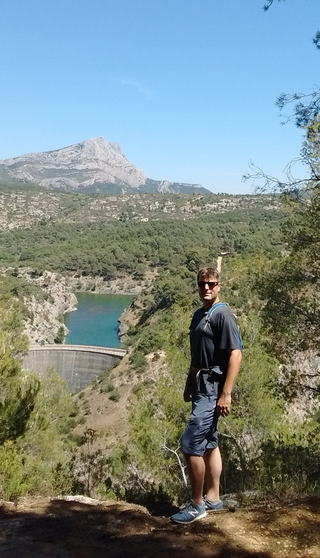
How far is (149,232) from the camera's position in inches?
3076

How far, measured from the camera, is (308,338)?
4.80 metres

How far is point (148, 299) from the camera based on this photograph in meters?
43.7

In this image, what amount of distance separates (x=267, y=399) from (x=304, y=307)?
248 cm

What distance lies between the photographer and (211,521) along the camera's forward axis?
2166 mm

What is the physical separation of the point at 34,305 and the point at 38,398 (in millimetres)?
35522

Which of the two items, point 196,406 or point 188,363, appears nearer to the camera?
point 196,406

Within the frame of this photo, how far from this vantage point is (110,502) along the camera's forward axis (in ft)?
9.81

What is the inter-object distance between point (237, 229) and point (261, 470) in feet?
210

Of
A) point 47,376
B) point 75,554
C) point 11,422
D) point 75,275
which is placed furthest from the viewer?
point 75,275

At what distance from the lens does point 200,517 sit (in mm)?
2197

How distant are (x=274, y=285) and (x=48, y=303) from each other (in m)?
43.0

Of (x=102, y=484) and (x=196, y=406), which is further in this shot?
(x=102, y=484)

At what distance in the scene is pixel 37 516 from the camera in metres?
2.56

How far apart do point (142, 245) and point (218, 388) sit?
2689 inches

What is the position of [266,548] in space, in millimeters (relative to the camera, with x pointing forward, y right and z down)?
(1801, 525, 1327)

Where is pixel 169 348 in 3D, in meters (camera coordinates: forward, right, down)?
(7.39, 0.20, 1.41)

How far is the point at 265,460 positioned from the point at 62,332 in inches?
1406

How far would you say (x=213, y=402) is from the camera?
2271 millimetres

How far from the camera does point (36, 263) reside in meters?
59.6

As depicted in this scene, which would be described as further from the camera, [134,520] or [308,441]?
[308,441]

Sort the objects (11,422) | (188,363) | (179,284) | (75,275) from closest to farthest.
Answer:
(11,422) < (188,363) < (179,284) < (75,275)

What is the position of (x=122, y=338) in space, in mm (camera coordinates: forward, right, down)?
(40062, -4110, 6481)
